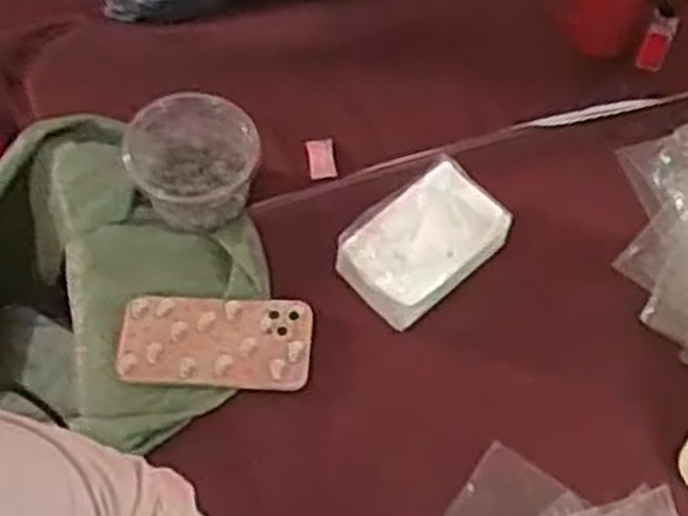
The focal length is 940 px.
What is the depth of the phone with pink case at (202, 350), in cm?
80.9
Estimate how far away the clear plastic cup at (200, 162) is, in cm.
83.9
